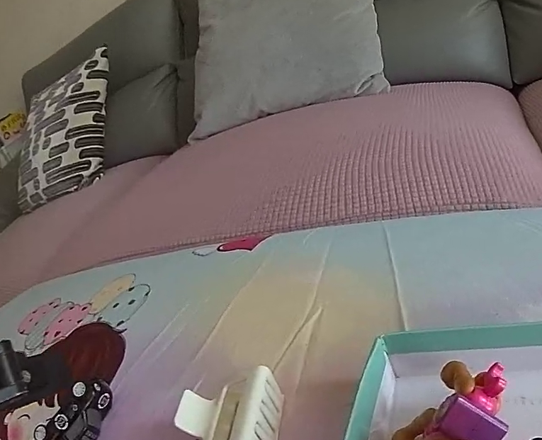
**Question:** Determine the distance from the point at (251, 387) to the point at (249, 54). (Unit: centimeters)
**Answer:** Just about 74.4 cm.

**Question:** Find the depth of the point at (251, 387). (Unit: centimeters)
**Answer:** About 20.4 cm from the camera.

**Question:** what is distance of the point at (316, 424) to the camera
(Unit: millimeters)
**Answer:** The depth is 203 mm.

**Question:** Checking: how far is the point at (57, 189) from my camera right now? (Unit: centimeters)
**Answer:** Close to 109.6 cm.

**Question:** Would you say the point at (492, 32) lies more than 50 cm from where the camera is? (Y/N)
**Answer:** Y.

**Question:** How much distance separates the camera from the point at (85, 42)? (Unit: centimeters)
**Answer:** Somewhere near 122.8 cm.

